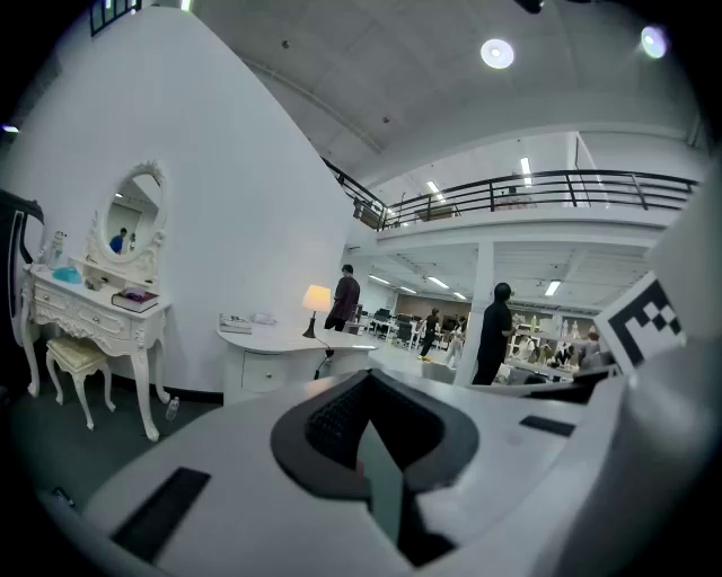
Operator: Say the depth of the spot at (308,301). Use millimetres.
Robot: Looks like 1119 millimetres.
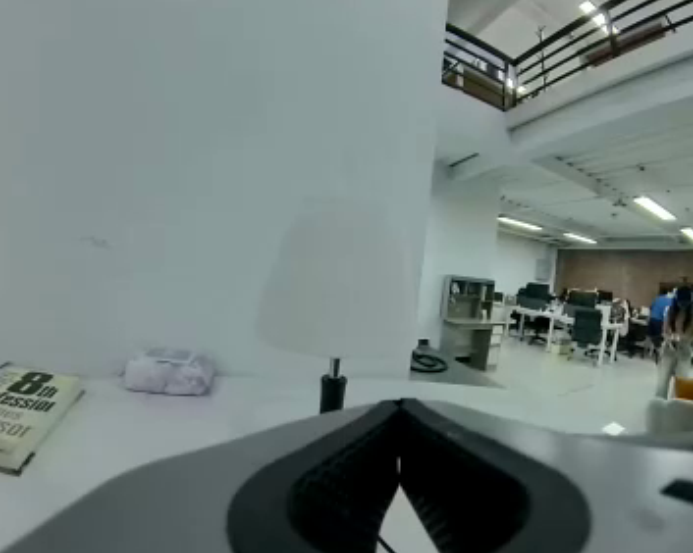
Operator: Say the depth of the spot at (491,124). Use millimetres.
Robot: Looks like 2568 millimetres.
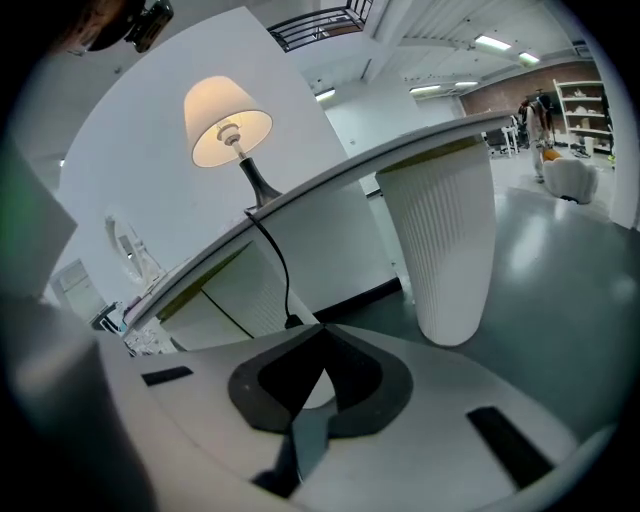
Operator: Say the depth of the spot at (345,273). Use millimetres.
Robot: Looks like 828 millimetres.
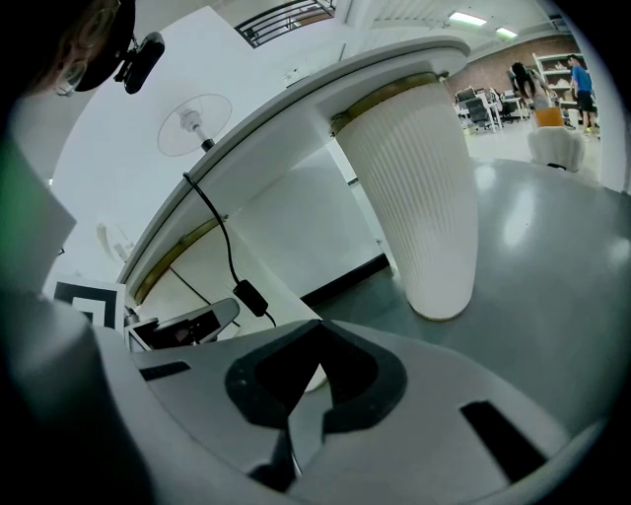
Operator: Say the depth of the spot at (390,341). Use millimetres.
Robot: Looks like 71 millimetres.
